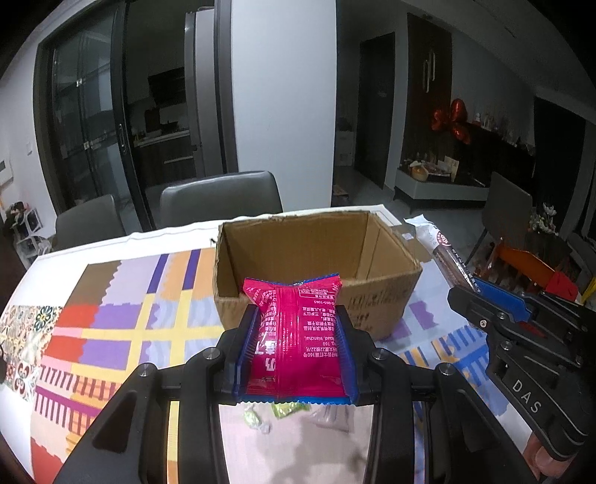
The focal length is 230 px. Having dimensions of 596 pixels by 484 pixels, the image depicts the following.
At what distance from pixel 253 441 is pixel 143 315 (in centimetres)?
30.4

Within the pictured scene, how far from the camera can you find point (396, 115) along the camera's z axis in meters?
2.079

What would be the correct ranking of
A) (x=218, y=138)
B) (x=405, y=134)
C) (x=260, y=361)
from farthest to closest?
(x=405, y=134)
(x=218, y=138)
(x=260, y=361)

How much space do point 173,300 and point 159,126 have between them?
360.1 cm

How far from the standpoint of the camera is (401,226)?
1.991 feet

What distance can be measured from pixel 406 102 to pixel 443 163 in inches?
31.78

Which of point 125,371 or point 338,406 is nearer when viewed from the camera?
point 338,406

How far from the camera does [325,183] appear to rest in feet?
4.764

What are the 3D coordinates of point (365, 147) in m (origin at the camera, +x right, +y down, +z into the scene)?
(1.033, -1.534, 2.983)

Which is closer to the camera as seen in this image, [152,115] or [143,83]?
[143,83]

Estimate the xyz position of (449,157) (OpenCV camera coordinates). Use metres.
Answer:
(1.776, -1.104, 2.032)

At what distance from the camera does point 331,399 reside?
85mm

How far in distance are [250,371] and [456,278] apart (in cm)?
13.9

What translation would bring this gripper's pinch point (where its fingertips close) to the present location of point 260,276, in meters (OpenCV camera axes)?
(-0.058, 0.005, 0.254)

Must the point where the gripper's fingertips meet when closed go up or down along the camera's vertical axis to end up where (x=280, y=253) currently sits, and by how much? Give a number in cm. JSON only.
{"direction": "up", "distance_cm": 3.4}

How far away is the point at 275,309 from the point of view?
0.349 feet

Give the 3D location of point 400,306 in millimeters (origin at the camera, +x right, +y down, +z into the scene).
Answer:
(137, 69, 269)

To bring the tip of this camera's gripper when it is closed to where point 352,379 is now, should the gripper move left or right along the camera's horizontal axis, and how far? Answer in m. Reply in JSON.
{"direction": "right", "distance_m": 0.021}

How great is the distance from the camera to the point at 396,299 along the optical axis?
0.255 meters

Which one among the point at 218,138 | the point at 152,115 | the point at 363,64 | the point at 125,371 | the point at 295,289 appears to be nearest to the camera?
the point at 295,289

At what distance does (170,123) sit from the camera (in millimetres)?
2705

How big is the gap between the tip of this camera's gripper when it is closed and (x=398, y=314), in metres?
0.212

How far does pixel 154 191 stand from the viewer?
274.3cm

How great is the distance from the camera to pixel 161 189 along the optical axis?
2784 mm

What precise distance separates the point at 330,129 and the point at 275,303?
4.530 feet

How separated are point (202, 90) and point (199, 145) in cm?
39.1

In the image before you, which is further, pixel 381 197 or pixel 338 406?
pixel 381 197
